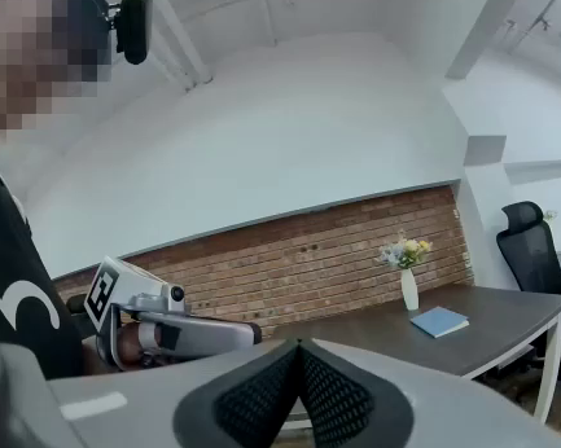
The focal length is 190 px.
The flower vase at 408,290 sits 0.810 m from the camera.
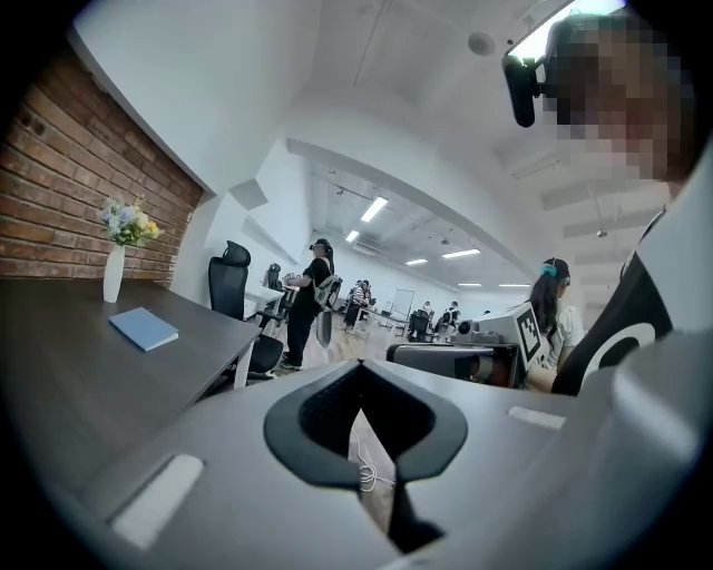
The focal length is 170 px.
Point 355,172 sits 1.392 m from the camera.
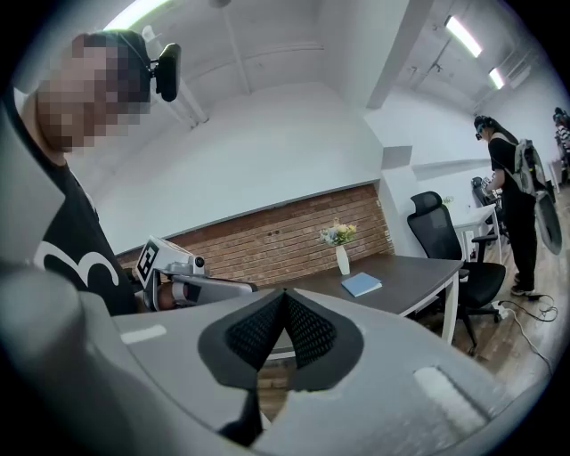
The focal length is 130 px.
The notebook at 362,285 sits 0.596 m from the camera.
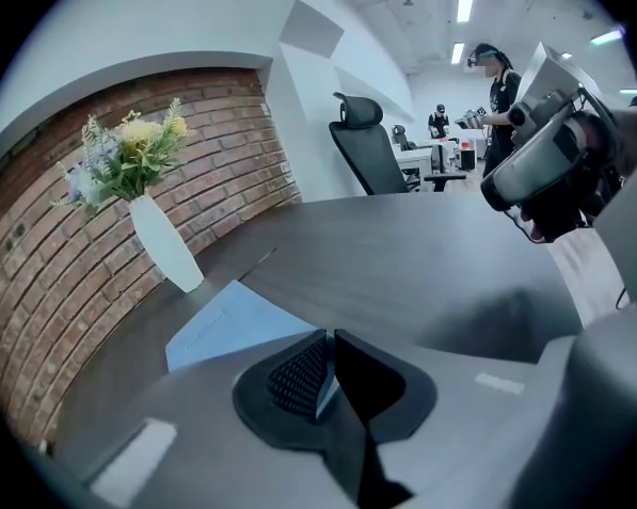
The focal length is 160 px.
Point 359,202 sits 0.393 m from the camera.
